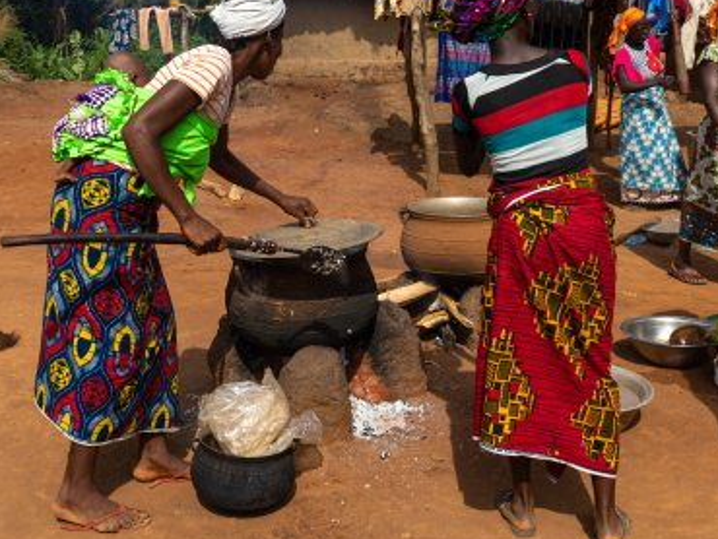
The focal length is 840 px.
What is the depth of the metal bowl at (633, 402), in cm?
392.0
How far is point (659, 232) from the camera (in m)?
7.07
